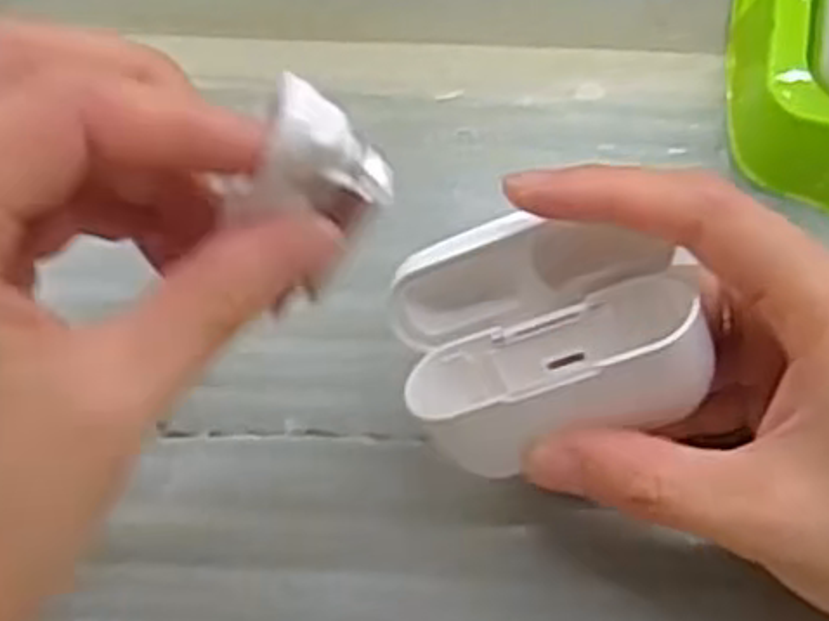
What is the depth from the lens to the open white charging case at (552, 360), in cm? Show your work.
Opposite edges: (396, 331), (711, 333)
True span across the line of sight ≈ 7.0 cm
Span in the image = √((711 - 396)² + (333 - 331)²) = 315 px
Focal length ≈ 1160 px
Depth = focal length · true span / span in the image = 1160 · 7.0 / 315 = 25.8 cm
